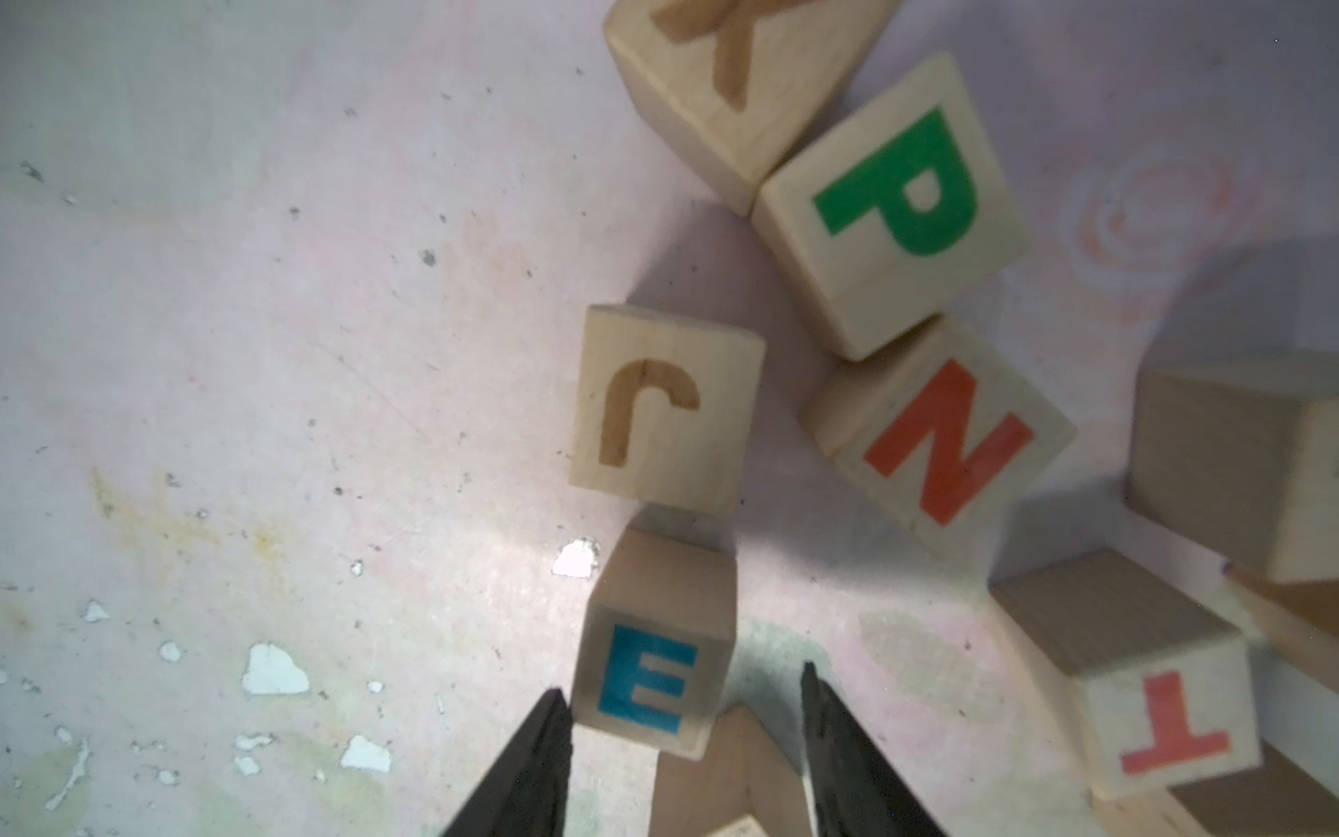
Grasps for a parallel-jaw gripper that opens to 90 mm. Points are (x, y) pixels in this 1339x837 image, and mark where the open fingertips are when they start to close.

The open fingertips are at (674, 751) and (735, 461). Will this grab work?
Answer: No

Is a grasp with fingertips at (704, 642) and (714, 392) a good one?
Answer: No

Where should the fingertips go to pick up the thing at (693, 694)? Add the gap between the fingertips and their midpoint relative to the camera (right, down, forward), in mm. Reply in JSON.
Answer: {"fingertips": [[555, 583], [766, 636]], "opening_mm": 52, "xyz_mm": [-4, 40, 113]}

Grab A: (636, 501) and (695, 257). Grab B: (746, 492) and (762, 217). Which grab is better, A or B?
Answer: A

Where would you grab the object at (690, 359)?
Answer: [[676, 248], [676, 513]]

